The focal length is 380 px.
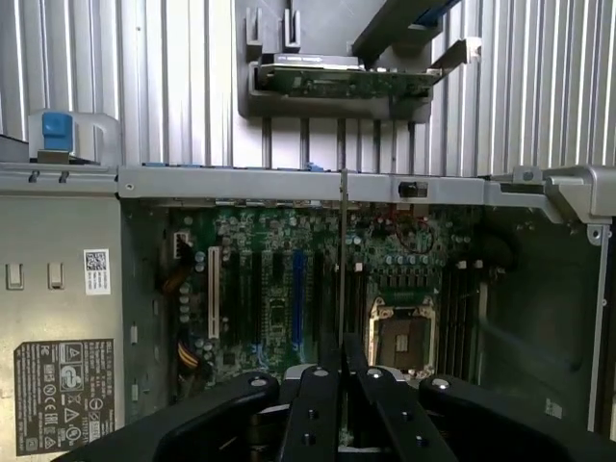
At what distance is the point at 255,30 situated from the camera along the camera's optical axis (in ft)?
1.20

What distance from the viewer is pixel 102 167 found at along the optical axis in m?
0.21

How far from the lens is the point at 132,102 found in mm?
358

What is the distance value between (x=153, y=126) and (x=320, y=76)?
6.59 inches

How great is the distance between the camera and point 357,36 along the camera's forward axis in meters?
0.39

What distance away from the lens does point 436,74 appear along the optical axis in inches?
12.87

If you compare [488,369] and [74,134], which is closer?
[74,134]

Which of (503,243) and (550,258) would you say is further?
(503,243)

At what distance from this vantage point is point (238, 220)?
373mm

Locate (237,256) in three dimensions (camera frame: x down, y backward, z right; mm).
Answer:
(20, -369, -68)

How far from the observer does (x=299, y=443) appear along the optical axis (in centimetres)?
7.4

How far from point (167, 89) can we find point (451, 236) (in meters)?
0.33

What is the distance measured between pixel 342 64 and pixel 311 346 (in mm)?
272

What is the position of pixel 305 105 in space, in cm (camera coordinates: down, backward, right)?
(-13.2, -38.5, -0.2)

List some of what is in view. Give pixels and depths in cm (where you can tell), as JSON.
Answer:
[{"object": "ram", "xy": [342, 250]}, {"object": "CPU socket", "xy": [404, 338], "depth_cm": 41.6}]

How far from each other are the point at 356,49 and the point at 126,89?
0.742ft

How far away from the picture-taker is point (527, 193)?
27.7 cm

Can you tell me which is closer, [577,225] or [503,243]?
[577,225]
